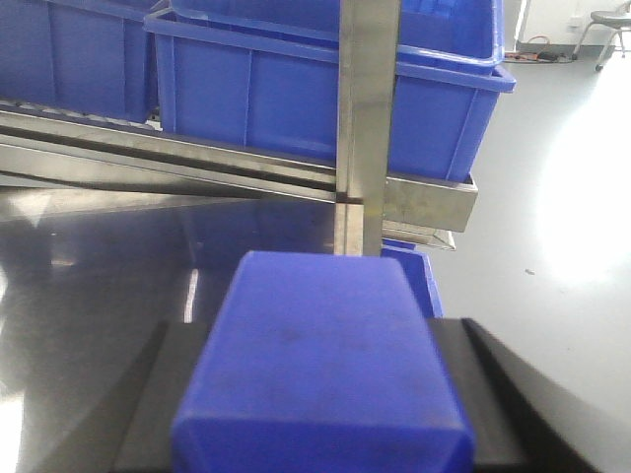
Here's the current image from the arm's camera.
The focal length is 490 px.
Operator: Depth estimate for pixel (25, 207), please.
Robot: roughly 607 mm
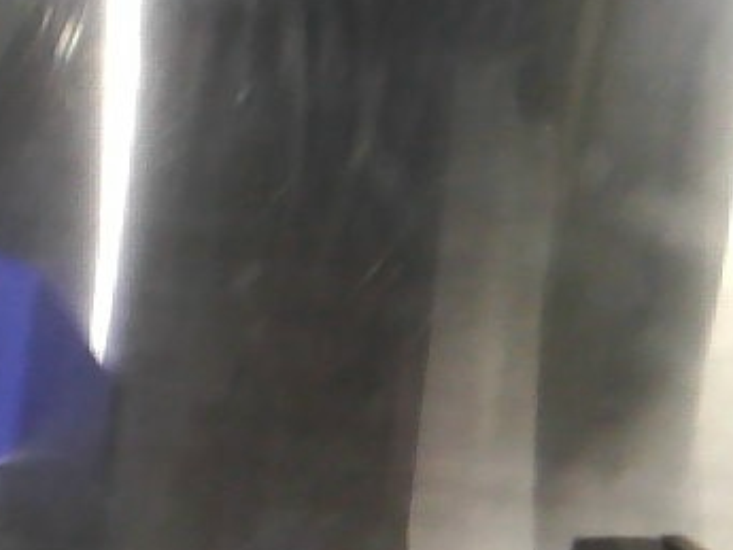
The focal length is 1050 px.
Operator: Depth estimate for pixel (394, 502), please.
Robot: roughly 210 mm
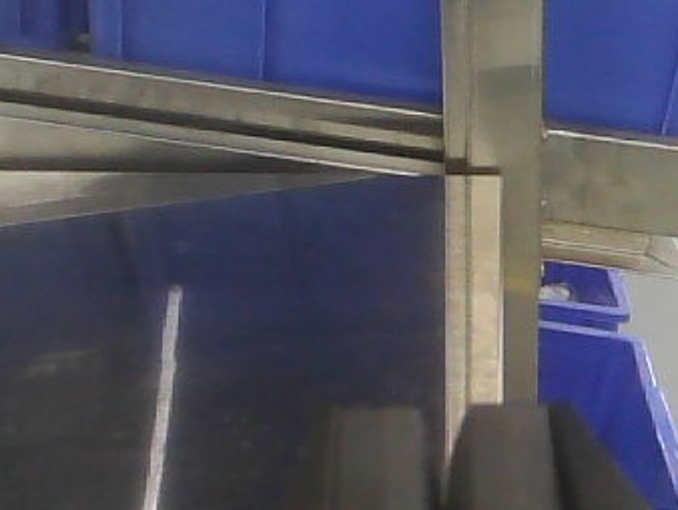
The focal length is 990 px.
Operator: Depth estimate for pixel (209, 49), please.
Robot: roughly 699 mm
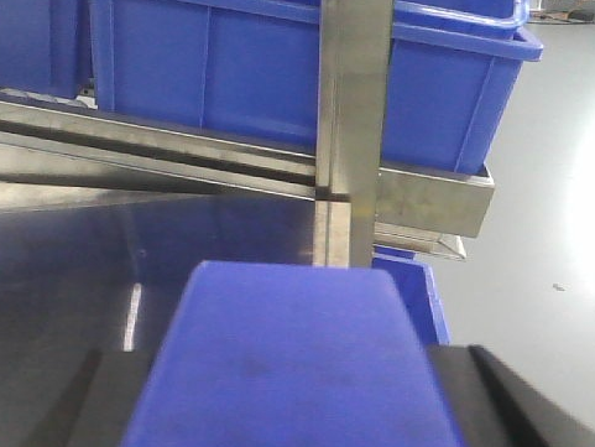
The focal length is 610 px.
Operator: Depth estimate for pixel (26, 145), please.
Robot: roughly 641 mm
